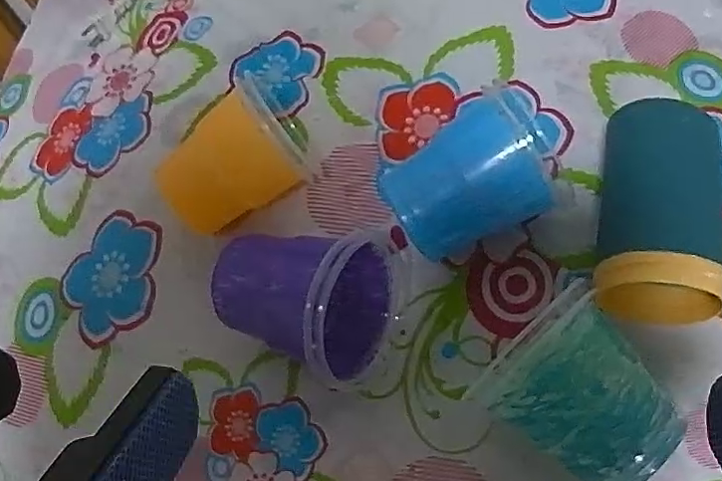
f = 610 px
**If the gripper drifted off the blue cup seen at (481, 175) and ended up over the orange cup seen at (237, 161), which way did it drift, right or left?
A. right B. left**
B.

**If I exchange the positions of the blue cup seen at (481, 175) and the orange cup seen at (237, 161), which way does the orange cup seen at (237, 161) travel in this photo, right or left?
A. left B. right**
B.

